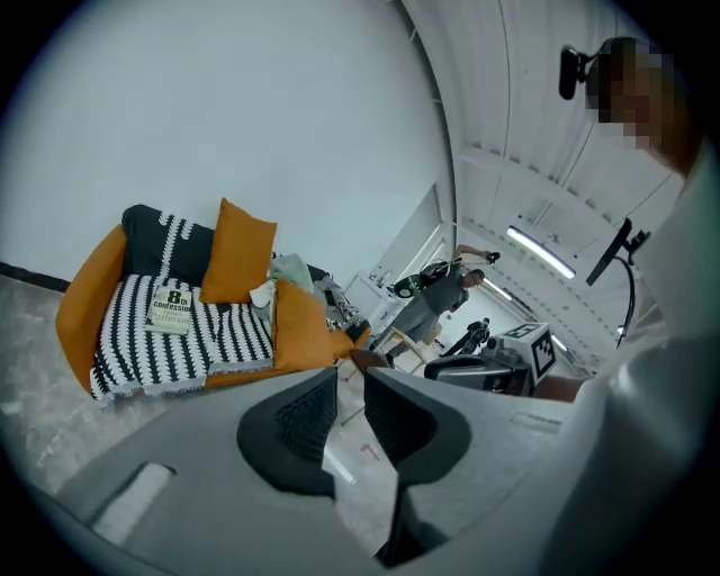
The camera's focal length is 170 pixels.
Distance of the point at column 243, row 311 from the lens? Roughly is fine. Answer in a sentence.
Its depth is about 0.8 metres.
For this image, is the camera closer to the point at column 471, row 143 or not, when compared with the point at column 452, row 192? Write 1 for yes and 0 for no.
1
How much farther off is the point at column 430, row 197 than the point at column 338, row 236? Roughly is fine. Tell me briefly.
Around 0.8 metres, I think.
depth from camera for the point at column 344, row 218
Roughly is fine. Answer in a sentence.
I'd say 1.4 metres.
